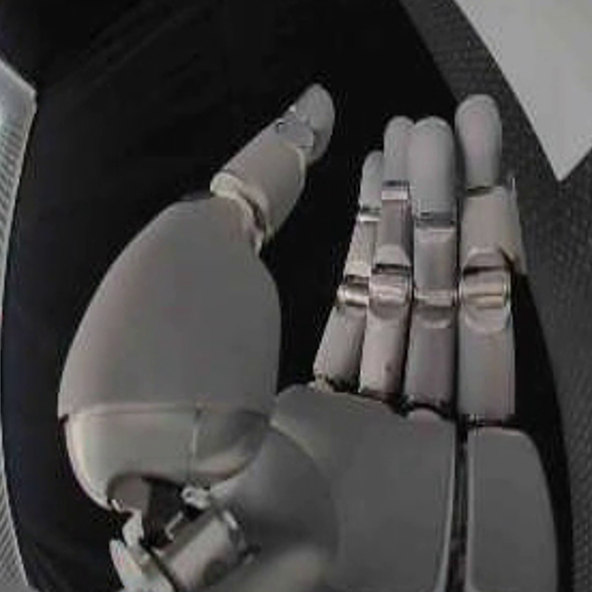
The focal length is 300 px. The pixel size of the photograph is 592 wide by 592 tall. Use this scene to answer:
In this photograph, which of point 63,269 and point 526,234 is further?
point 63,269

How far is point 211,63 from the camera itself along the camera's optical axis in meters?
0.861

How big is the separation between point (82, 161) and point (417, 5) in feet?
4.229

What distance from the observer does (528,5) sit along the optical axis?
0.356ft

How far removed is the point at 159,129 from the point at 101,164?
0.975ft

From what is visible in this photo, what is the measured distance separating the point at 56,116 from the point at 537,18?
73.08 inches

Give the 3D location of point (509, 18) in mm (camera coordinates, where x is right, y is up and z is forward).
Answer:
(160, 153, 132)

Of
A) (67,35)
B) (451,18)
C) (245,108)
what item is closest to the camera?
(451,18)

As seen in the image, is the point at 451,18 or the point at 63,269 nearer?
the point at 451,18

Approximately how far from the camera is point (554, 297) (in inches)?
7.99

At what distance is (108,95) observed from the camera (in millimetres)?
991

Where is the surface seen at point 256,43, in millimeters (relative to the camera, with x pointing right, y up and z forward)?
(-143, 687, 822)

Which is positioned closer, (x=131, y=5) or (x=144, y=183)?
(x=144, y=183)

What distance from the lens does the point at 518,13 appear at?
12.2cm

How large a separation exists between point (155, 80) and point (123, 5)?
2.307 feet

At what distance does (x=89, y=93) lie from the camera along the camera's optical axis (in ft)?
3.406

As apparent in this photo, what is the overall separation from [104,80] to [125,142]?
0.449 m

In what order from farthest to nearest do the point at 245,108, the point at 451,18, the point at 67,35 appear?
the point at 67,35 → the point at 245,108 → the point at 451,18

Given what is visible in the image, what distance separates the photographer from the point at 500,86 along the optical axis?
7.29 inches

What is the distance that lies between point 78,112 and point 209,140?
874mm

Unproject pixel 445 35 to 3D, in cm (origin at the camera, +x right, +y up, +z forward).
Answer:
(17.5, 23.1, 24.4)

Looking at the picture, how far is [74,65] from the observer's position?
3.727 ft

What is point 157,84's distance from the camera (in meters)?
0.915
